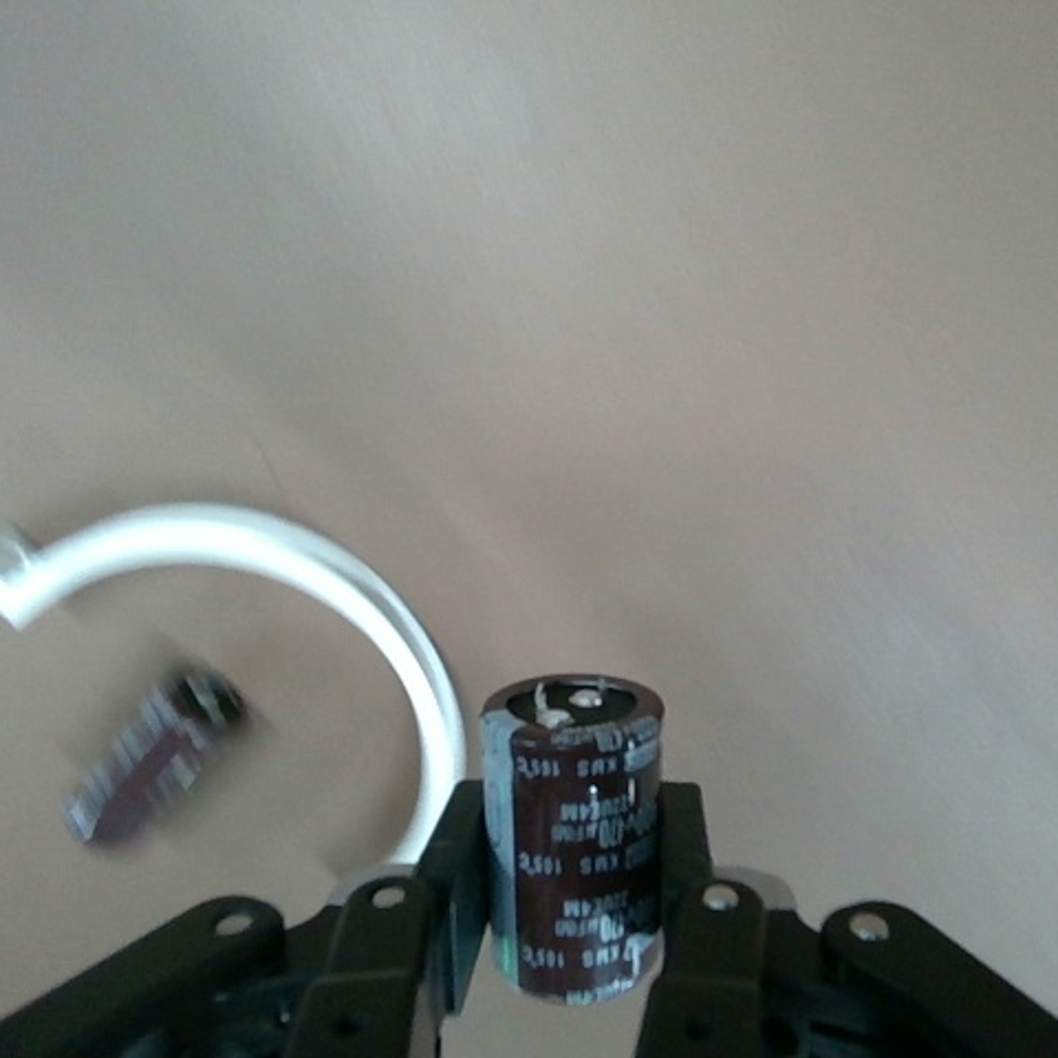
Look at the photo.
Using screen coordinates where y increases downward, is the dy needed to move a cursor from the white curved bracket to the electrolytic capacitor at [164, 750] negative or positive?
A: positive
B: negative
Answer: A
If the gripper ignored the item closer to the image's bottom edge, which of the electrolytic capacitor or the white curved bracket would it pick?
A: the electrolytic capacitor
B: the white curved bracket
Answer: B
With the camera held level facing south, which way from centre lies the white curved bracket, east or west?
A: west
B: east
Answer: B
